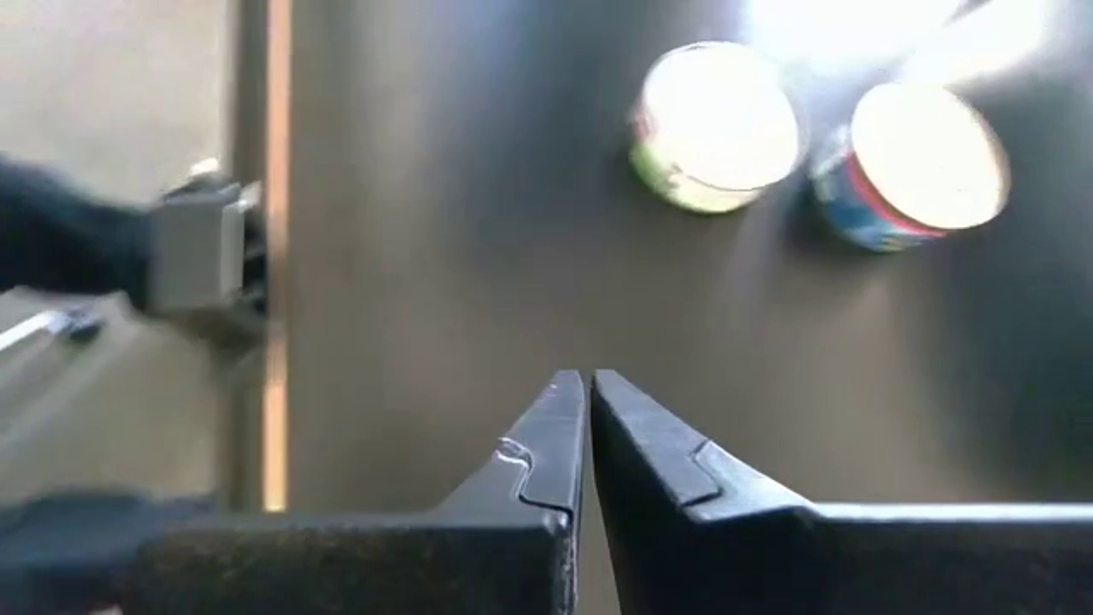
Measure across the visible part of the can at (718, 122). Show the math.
Physical size ≈ 9.0 cm
Edges: (633, 163), (784, 92)
Apparent size = √((784 − 633)² + (163 − 92)²) = 167 px
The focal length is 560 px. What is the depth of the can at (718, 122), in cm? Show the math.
Distance = focal length × physical size / apparent size = 560 × 9.0 / 167 = 30.2 cm
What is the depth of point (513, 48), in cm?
30.6
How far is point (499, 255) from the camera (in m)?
0.27
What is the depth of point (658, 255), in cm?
28.7
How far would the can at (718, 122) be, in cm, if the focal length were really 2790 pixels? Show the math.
Distance = focal length × physical size / apparent size = 2790 × 9.0 / 167 = 150.4 cm
